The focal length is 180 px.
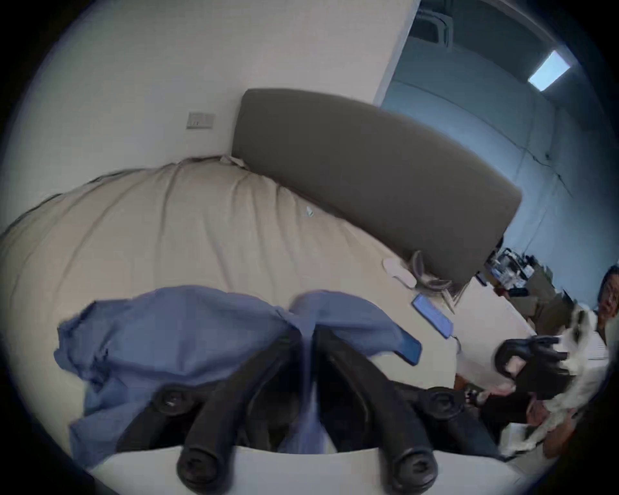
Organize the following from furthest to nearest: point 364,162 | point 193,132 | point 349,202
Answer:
point 193,132
point 349,202
point 364,162

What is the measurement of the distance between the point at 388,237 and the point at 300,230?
340 mm

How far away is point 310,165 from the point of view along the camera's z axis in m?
0.75

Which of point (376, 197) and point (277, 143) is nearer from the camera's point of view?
point (376, 197)

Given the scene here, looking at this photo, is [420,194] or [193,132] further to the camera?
[193,132]

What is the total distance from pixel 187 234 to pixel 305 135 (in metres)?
0.62

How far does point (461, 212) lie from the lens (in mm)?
469

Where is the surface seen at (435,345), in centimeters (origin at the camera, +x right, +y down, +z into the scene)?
(32.0, 24.9, 35.3)

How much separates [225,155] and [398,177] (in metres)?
1.01

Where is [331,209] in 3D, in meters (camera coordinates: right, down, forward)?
(0.091, -0.165, 0.768)

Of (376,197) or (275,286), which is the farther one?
(376,197)

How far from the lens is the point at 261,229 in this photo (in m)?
0.51

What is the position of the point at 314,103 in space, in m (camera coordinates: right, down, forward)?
(0.021, -0.616, 0.625)

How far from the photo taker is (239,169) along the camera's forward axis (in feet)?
2.97

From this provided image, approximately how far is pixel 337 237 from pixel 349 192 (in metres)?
0.21

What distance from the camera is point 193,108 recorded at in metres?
0.69

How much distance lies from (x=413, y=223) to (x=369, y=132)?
0.37 metres

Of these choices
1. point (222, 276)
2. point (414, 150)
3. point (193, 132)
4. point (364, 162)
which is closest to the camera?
point (222, 276)

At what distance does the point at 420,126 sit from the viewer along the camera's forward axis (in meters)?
0.45

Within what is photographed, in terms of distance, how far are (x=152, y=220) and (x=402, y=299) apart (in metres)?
0.74

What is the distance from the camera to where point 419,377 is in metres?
0.27

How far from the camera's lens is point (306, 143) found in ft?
2.36

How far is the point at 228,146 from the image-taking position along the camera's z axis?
1.04 m
